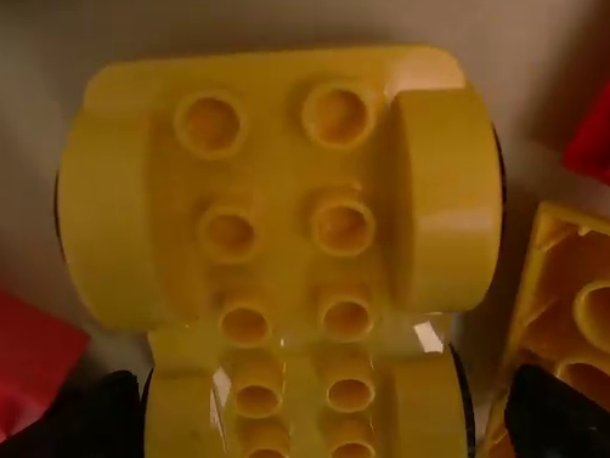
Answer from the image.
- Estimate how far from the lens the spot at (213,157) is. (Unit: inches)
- ~2.4 in
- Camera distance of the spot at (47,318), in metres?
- ~0.104 m
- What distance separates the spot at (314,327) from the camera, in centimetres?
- ~7.4 cm
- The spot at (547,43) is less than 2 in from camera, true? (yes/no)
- no
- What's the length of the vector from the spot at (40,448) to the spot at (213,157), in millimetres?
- ~46 mm
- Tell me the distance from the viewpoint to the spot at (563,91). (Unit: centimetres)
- ~8.1 cm
